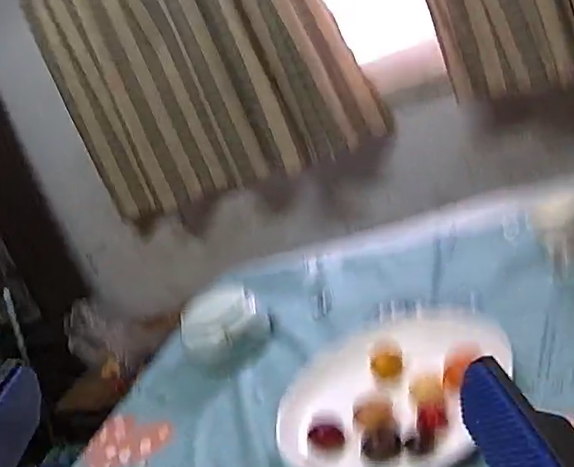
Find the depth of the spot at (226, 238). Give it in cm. 154 cm
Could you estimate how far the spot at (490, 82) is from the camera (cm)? 101 cm
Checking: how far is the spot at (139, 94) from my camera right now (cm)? 134 cm
